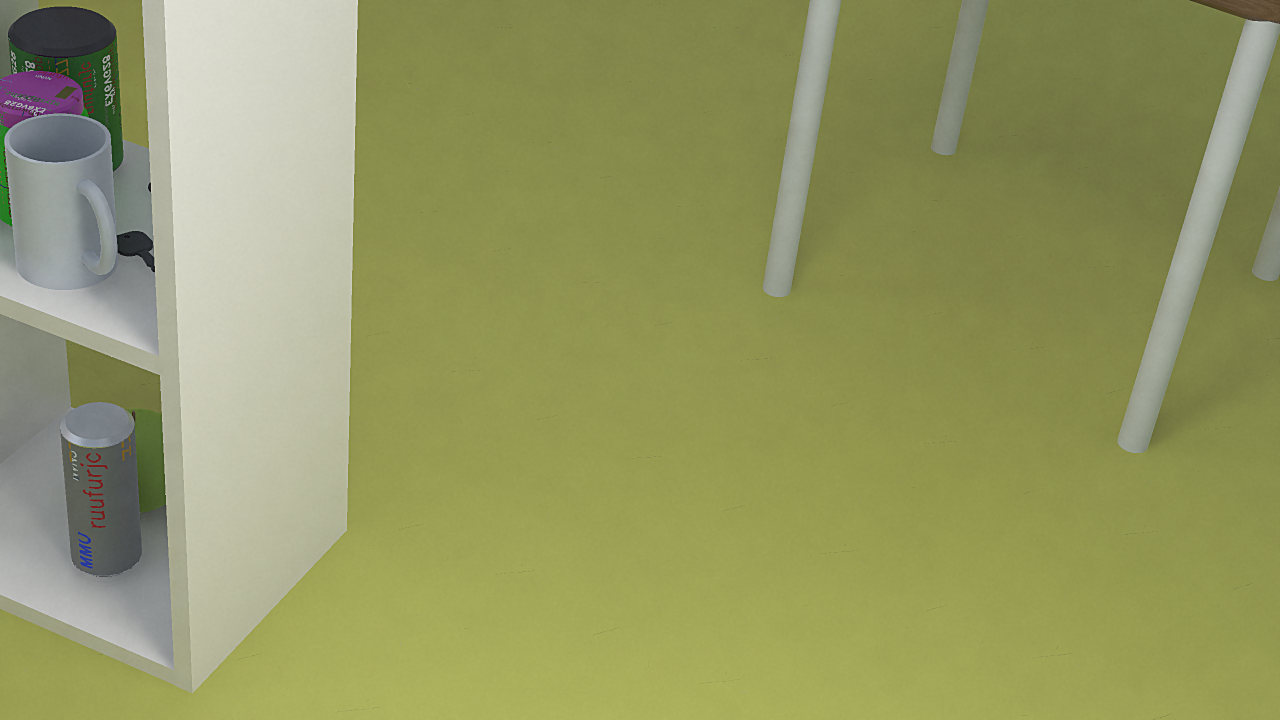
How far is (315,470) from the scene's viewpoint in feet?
5.008

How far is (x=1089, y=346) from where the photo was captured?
1949 millimetres

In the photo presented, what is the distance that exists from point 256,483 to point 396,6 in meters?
1.088

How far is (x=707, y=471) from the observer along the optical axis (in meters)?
1.729

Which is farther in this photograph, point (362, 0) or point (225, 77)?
point (362, 0)

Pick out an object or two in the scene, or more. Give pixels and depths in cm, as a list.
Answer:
- mug (62, 200): 129.7 cm
- key (136, 246): 138.3 cm

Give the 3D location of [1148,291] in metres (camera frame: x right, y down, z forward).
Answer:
(0.522, -0.070, 2.044)

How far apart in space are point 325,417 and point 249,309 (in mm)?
185

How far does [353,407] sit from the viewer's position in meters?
1.752

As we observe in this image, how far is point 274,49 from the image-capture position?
1.265 metres

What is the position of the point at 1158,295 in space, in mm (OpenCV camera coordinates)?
(532, -66, 2039)

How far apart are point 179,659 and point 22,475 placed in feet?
0.874

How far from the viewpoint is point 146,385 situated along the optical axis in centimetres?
174.7

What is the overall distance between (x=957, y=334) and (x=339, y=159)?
30.09 inches

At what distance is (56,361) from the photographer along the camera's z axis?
1646 millimetres

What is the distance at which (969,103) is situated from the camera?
2.344m

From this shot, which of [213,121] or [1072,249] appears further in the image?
[1072,249]

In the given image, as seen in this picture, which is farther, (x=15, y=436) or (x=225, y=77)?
(x=15, y=436)
